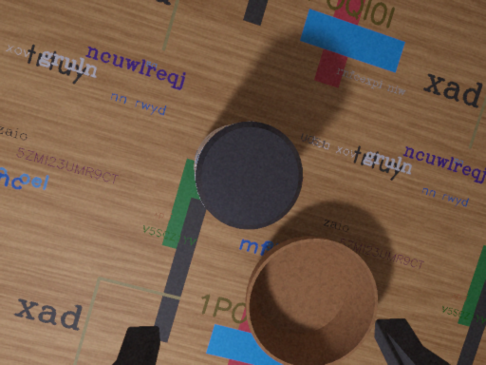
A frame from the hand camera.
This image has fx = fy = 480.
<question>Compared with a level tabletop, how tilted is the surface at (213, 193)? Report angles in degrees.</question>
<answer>0</answer>
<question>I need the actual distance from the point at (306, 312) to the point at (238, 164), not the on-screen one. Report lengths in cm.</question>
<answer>19.5</answer>
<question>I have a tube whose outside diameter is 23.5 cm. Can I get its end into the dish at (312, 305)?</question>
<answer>no</answer>
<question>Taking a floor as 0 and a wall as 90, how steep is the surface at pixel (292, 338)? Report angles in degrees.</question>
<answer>68</answer>
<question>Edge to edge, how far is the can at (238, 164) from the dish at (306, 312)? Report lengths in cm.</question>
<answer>3.6</answer>
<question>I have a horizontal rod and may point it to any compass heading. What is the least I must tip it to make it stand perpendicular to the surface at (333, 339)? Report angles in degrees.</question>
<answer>15</answer>
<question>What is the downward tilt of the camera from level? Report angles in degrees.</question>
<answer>82</answer>
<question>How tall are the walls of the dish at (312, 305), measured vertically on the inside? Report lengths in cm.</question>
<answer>4.4</answer>
